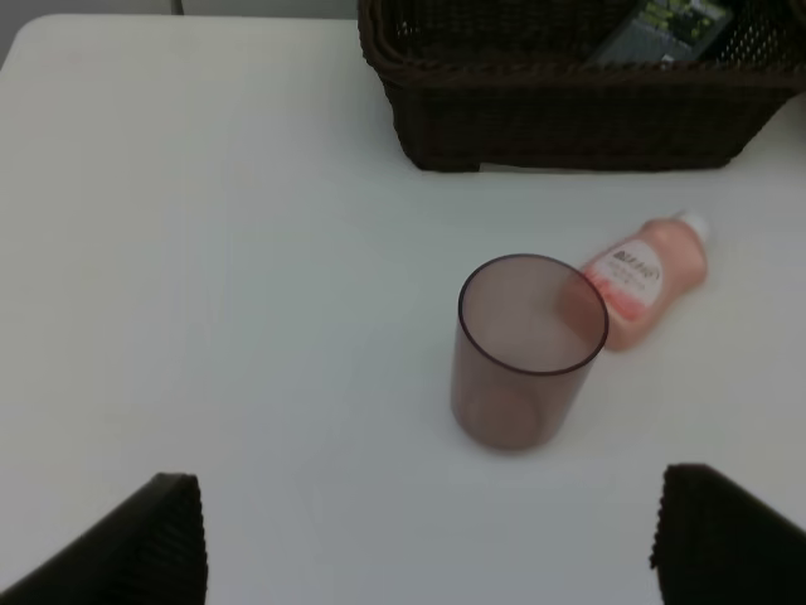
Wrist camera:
- Does a push to the left in the image carry the mauve cup toward or away from the white flip cap at pixel (695,221)?
- Away from.
- Suppose a hand passes sideways just in front of the lens, blocking the mauve cup later than the pink bottle at pixel (659,264). From which side, left or right, did it enter?
- Right.
